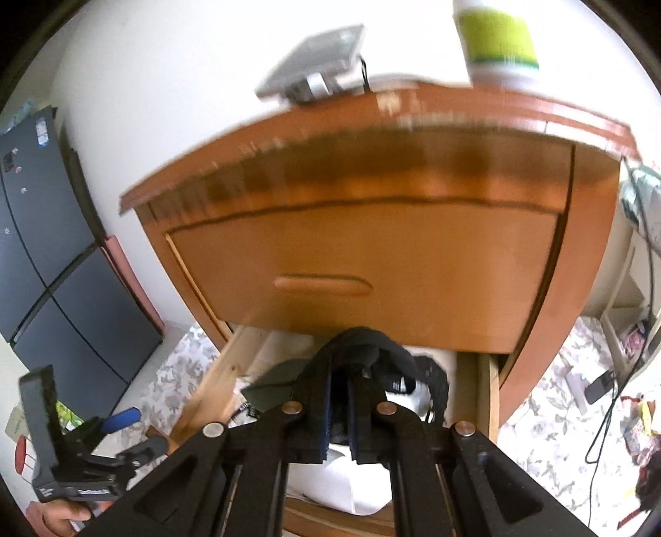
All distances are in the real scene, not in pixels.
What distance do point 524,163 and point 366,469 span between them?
264mm

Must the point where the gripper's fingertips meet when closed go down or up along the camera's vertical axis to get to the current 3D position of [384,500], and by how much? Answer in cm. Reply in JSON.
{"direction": "down", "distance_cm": 14.7}

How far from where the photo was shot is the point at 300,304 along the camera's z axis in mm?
254

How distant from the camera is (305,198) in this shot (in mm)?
171

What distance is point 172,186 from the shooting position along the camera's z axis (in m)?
0.162

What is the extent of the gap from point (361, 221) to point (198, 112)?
2.200 feet

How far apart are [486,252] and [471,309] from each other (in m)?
0.056

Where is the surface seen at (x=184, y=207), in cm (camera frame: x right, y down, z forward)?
(-14.9, -8.3, 21.0)

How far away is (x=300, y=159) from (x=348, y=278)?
0.343 ft

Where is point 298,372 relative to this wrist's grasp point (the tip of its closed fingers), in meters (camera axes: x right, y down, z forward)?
(-0.042, 0.055, 0.143)

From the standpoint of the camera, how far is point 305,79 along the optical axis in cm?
12.2

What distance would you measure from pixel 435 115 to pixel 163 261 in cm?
33.9

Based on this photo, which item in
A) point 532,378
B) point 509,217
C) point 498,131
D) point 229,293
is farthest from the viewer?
point 229,293

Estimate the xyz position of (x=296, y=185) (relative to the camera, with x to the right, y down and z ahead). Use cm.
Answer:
(-2.7, -7.4, 16.6)

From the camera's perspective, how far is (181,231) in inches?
9.50

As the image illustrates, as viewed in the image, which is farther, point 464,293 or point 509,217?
point 464,293

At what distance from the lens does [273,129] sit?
0.384 ft

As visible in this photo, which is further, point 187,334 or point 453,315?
point 187,334

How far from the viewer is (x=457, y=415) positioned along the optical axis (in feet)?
0.849

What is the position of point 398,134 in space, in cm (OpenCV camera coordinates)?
(3.6, -8.9, 12.1)

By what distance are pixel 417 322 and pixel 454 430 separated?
0.163m

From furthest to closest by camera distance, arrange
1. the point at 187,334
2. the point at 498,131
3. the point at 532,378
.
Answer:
the point at 187,334 → the point at 532,378 → the point at 498,131

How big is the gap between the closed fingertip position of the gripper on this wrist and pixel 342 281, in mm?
100

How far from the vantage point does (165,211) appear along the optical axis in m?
0.222

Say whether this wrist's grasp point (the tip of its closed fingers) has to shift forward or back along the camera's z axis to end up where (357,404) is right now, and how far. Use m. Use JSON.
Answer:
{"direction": "back", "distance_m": 0.053}

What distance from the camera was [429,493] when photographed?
0.126 ft

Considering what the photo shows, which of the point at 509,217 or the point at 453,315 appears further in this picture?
the point at 453,315
